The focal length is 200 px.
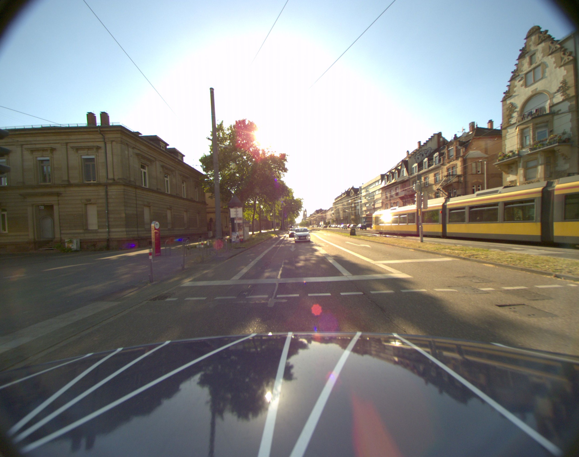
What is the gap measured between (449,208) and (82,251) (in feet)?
96.3

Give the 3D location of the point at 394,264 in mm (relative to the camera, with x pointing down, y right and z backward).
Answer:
(1343, 4135, -8067)

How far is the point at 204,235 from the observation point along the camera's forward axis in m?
30.6

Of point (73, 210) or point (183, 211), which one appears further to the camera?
point (183, 211)

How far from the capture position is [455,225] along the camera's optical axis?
605 inches

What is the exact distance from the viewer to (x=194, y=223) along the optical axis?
27924 millimetres

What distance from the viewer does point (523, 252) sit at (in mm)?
9496

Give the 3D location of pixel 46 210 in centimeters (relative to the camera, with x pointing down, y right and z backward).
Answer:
(-174, -2071, -1727)

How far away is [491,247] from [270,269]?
1240cm

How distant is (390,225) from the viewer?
25.7 m

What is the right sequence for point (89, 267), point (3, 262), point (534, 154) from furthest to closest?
point (534, 154) > point (3, 262) > point (89, 267)

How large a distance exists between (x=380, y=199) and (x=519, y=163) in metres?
39.4

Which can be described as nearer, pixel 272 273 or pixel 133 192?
pixel 272 273

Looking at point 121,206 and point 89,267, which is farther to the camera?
point 121,206

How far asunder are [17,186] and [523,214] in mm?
37277

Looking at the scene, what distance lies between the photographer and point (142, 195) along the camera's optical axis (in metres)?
18.4

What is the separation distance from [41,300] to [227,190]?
23.1 metres

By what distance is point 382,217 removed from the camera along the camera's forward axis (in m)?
28.1

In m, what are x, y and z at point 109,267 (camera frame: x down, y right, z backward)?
(1.69, -8.34, -9.38)

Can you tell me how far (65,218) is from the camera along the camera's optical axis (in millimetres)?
16379

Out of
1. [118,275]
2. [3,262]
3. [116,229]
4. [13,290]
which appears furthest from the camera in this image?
[116,229]

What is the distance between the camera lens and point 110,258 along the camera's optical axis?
12.4m

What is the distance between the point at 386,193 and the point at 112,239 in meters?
59.8
